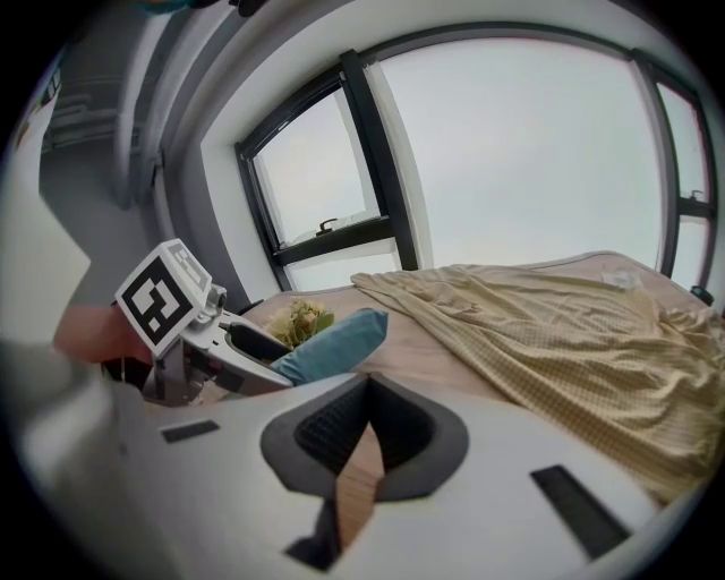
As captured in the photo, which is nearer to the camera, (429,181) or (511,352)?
(511,352)

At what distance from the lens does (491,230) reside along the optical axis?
0.65 m

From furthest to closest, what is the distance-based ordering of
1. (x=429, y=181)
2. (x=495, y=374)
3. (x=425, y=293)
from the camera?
1. (x=429, y=181)
2. (x=425, y=293)
3. (x=495, y=374)

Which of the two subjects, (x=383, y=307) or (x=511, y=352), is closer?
(x=511, y=352)

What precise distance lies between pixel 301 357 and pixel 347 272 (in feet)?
2.83

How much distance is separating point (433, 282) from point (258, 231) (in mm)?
1155

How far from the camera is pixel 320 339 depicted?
0.20m

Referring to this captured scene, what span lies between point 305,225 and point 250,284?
1.677 ft

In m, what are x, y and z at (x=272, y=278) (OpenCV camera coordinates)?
(-0.659, -0.059, 1.104)

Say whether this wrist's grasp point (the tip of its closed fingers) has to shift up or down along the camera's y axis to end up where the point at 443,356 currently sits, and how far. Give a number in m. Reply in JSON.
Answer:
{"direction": "down", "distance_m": 0.041}

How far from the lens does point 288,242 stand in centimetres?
111.3

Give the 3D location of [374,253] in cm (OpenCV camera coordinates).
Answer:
(4.1, -17.8, 89.6)

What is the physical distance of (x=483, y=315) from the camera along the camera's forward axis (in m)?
0.23

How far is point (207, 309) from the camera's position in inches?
5.64

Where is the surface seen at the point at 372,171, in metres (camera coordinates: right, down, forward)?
(0.023, -0.500, 0.661)

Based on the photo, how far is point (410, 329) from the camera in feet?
0.94

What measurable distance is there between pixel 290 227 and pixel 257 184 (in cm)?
39.6

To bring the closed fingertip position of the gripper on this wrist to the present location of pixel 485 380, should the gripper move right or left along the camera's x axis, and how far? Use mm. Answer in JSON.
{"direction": "right", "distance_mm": 139}

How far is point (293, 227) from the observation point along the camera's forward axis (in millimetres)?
1056

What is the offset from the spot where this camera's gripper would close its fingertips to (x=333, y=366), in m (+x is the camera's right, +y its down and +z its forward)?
(-0.032, 0.042, 0.083)

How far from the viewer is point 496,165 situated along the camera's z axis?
53.0cm

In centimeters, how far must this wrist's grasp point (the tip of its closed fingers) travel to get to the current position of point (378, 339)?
11.3

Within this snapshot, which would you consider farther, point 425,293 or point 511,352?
point 425,293

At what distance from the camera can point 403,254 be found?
761 millimetres

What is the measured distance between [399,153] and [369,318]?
764 mm

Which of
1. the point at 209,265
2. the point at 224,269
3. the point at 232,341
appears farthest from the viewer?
the point at 209,265

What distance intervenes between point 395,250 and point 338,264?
379 millimetres
